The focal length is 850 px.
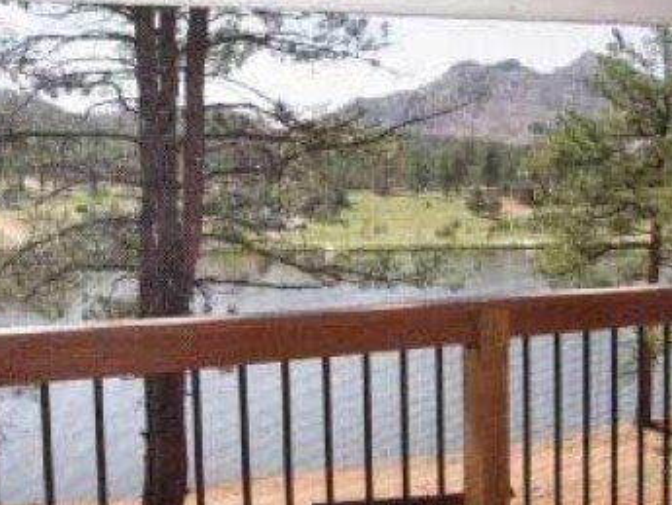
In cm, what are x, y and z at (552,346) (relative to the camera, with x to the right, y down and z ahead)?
(61, 27, 247)

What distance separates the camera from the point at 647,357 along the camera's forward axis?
3364mm

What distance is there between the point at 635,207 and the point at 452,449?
3285 mm

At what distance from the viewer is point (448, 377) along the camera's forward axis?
2440 mm

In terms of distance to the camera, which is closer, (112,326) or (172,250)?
(112,326)

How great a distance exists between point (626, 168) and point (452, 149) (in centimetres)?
163

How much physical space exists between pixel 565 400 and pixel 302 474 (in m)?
1.25

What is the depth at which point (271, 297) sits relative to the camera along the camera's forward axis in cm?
414

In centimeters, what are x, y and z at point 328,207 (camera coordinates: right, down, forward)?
(-4, -22, 418)

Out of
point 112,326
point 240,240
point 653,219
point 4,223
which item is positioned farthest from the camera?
point 653,219

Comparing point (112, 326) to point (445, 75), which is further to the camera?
point (445, 75)

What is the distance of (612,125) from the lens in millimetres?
5449

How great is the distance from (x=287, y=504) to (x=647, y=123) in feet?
13.0

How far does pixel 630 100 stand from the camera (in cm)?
523

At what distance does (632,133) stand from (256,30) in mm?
2693

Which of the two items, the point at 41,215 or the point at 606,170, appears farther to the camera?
the point at 606,170

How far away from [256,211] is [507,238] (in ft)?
5.02

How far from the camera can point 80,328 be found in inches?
68.2

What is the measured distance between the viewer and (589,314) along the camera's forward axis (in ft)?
7.77

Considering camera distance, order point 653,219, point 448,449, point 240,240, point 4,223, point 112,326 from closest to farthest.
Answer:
point 112,326 → point 448,449 → point 4,223 → point 240,240 → point 653,219

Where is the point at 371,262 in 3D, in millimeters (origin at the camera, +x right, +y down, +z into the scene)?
(175, 50, 4357)

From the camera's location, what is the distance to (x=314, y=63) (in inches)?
159

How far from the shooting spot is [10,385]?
1671 mm
